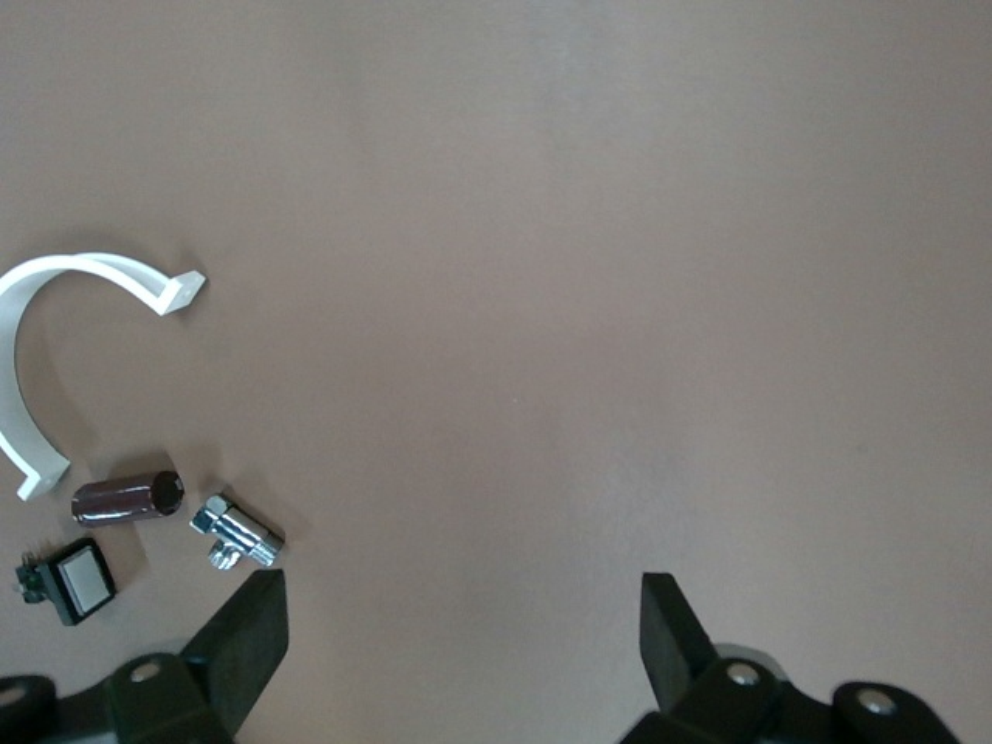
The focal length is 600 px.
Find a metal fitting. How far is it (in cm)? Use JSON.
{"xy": [239, 533], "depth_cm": 39.0}
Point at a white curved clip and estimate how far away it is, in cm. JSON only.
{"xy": [166, 295], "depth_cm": 34.6}
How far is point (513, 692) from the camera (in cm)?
41.7
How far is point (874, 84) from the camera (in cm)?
29.9
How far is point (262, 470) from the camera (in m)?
0.396
